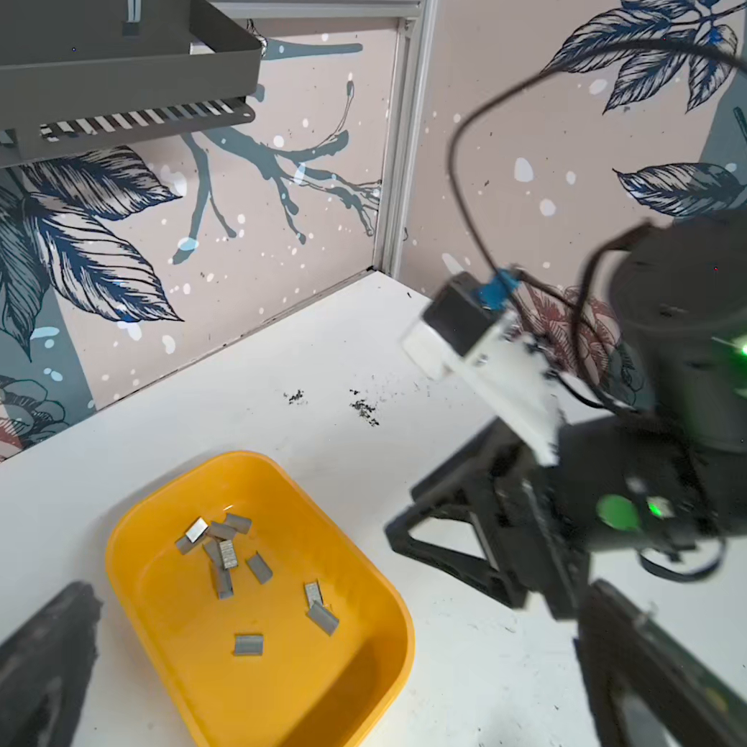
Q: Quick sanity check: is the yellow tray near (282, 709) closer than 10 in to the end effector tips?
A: Nope.
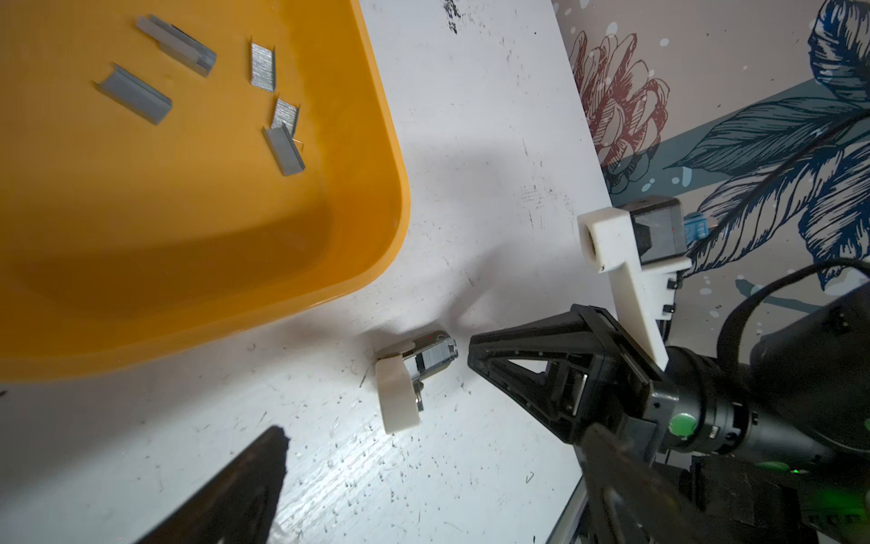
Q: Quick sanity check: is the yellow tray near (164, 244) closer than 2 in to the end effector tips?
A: Nope.
